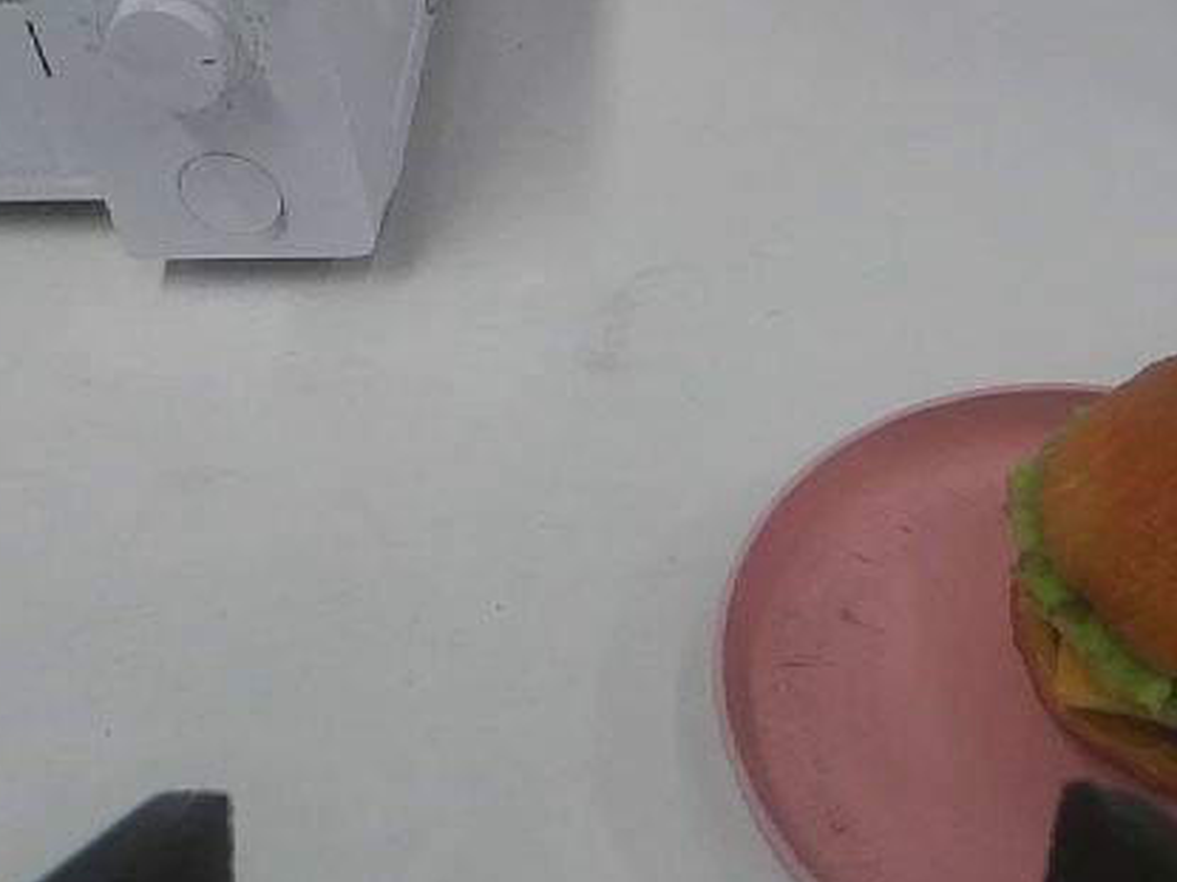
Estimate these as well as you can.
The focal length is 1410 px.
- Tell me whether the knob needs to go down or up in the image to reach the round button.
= down
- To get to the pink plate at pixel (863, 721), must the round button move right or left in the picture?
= right
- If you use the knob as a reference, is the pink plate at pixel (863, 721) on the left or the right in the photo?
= right
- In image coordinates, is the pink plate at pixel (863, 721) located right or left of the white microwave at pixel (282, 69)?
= right
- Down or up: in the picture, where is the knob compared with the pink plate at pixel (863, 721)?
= up
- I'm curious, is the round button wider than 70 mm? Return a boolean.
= False
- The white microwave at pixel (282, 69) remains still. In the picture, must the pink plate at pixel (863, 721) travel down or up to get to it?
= up
